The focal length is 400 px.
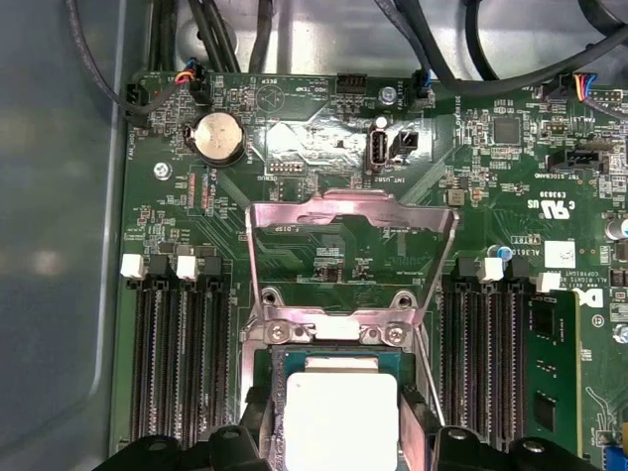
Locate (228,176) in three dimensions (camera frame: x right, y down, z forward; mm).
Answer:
(-36, -25, 166)

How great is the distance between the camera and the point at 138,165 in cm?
16.5

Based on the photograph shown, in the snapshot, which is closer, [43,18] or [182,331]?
[43,18]

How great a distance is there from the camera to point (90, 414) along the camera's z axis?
14.6 centimetres

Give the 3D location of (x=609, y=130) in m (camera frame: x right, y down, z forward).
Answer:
(0.129, -0.046, 0.171)

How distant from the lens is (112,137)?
0.159 m

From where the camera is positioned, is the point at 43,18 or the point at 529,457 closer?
the point at 529,457

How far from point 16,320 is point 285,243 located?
0.304ft

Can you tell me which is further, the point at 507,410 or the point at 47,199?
the point at 507,410

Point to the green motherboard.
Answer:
(323, 260)

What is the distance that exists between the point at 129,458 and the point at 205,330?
0.069 meters

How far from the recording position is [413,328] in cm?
15.9

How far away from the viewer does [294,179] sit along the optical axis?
0.166 m

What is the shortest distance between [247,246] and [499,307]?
106 millimetres

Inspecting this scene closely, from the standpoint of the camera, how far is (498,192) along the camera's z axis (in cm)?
16.8

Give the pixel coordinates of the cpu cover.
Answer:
(352,207)

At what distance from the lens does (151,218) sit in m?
0.163

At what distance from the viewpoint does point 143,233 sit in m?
0.163
